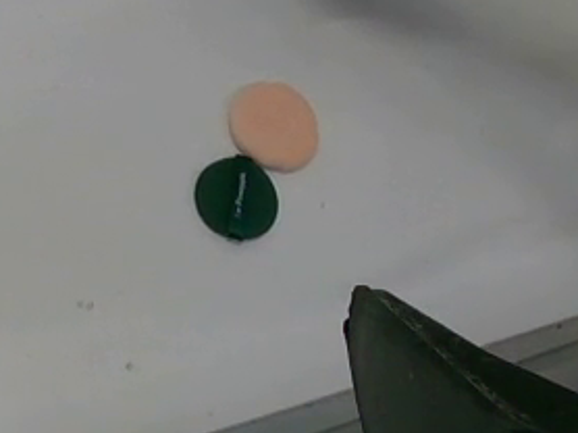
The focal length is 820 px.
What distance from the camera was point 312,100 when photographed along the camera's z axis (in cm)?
54.0

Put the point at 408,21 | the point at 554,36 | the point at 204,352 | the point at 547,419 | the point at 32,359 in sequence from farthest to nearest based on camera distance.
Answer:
the point at 554,36, the point at 408,21, the point at 204,352, the point at 32,359, the point at 547,419

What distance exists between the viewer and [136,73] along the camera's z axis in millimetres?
489

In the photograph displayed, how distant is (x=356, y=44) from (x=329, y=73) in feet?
0.113

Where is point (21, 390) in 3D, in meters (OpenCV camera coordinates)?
(-0.136, 0.089, 0.401)

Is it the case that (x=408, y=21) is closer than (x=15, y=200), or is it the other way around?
(x=15, y=200)

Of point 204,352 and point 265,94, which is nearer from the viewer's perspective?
point 204,352

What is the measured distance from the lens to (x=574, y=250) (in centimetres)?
59.3

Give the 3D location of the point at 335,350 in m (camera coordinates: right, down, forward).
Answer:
(0.026, 0.078, 0.488)

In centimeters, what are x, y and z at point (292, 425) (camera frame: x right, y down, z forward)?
(0.1, 11.7, 46.3)

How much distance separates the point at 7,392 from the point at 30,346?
26mm

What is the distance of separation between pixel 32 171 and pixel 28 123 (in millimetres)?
29

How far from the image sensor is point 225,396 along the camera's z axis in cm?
44.9

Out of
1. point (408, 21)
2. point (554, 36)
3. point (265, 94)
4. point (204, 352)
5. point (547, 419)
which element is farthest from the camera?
point (554, 36)

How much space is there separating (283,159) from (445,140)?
128 millimetres

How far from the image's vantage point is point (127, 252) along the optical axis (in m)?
0.450

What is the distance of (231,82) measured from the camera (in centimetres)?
51.8

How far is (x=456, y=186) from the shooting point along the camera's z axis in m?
0.567

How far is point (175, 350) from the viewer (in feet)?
1.458

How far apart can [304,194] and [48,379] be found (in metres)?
0.194

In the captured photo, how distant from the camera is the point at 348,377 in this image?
0.486 metres

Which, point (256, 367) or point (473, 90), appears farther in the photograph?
point (473, 90)

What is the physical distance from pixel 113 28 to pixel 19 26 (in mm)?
58
